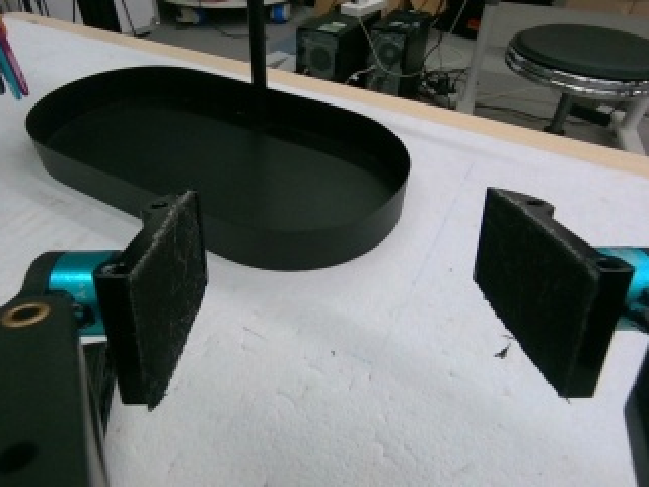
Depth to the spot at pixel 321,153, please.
34.5 centimetres.

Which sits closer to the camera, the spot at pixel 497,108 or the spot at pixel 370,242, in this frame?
The spot at pixel 370,242.

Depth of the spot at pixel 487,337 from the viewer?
22.1 centimetres.

